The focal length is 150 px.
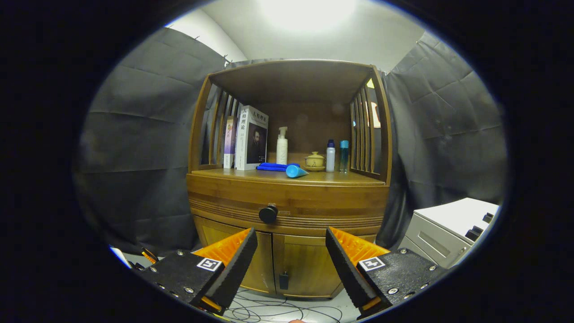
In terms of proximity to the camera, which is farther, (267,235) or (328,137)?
(328,137)

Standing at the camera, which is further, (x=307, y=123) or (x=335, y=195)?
(x=307, y=123)

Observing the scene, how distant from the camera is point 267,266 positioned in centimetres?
33.9

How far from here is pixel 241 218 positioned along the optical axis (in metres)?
0.342

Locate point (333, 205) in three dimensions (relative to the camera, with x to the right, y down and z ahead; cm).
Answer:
(9.6, 9.8, 31.1)

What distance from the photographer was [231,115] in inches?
22.90

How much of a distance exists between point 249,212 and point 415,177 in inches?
45.63

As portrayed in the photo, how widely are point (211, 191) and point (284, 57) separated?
1.777m

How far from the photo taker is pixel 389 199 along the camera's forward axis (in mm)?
1017

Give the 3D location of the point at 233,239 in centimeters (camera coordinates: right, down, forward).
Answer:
(-5.4, 7.8, 11.6)

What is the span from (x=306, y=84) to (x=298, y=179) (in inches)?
16.22

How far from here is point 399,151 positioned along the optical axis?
0.965 meters

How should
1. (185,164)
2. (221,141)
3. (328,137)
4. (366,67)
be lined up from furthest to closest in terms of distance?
(185,164) → (328,137) → (221,141) → (366,67)

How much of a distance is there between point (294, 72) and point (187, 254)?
538mm

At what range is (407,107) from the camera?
2.794ft

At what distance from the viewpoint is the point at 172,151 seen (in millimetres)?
744

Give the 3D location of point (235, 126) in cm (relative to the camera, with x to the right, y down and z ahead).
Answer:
(-22.5, -19.3, 55.0)

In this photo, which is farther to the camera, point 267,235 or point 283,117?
point 283,117

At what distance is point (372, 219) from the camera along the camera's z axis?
0.980 feet

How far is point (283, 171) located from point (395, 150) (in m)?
1.036

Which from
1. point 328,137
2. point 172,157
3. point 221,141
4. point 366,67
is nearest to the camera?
point 366,67

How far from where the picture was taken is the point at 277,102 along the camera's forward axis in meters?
0.680

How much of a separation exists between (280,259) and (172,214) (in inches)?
33.50
